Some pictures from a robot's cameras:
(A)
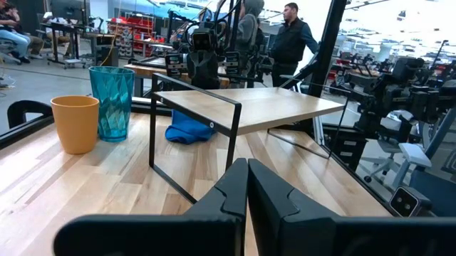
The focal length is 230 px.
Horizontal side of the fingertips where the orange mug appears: left
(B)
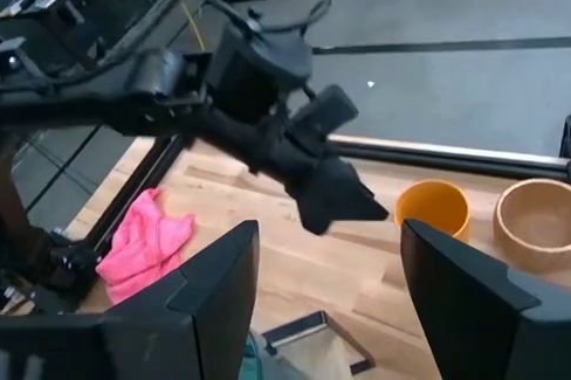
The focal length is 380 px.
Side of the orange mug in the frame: right.
